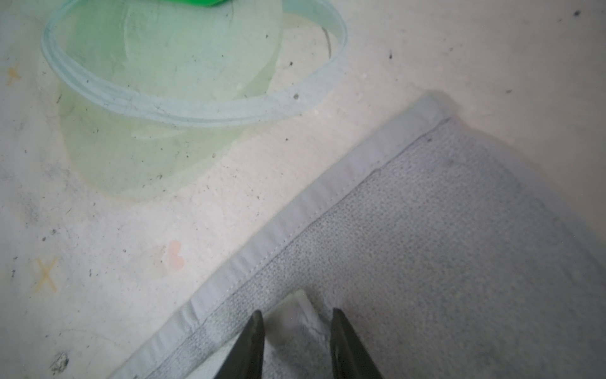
Check the distance from my fingertips to the light grey towel at pixel (453,259).
Answer:
about 7.2 cm
